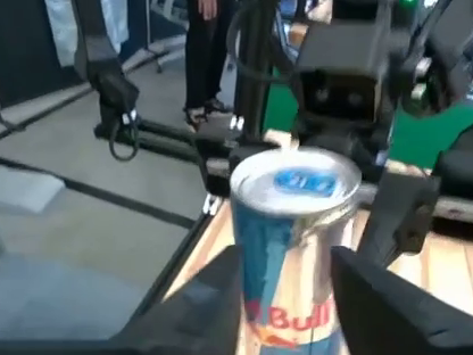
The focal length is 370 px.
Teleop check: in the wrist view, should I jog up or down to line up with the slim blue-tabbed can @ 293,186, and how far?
Go 1.3 cm up.
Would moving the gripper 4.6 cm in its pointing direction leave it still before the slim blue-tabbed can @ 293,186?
nope
